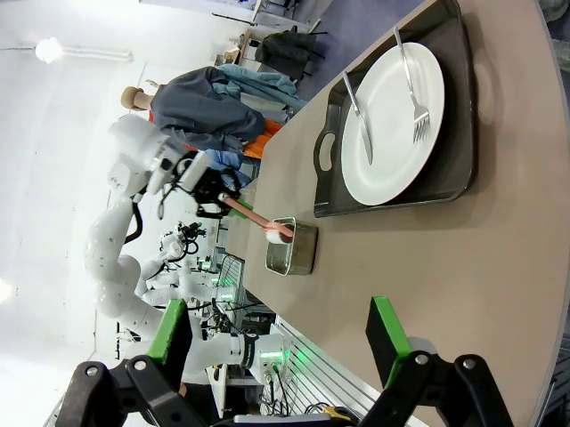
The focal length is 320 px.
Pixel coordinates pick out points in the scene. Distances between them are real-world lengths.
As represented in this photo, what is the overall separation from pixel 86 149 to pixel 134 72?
1.388 metres

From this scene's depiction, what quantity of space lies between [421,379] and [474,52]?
1.291 feet

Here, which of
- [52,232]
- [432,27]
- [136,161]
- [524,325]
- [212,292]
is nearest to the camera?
[524,325]

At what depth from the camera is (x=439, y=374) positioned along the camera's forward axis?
0.097 meters

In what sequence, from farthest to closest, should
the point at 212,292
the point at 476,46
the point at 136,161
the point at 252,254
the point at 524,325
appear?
the point at 212,292 > the point at 252,254 > the point at 136,161 > the point at 476,46 > the point at 524,325

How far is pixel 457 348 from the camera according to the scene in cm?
28.8

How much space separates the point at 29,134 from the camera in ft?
11.555

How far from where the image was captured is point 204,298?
2162 mm

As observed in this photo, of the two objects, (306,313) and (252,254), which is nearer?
(306,313)

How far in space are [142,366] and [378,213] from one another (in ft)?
1.409

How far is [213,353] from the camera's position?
989 millimetres

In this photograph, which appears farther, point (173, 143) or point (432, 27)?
point (173, 143)

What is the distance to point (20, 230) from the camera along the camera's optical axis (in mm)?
3506

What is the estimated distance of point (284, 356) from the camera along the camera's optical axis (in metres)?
1.056

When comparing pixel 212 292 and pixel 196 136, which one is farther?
pixel 212 292

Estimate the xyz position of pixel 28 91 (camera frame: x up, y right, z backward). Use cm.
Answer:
(191.0, -384.9, -345.0)

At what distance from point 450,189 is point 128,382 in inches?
14.25

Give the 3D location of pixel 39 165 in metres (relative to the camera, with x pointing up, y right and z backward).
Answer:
(0.756, -3.526, -3.628)

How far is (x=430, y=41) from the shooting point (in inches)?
15.70

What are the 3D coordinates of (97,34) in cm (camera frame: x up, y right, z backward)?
(268.2, -274.1, -357.9)

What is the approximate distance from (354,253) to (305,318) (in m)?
0.212

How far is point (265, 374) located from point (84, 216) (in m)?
4.104

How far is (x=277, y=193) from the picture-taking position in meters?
1.013
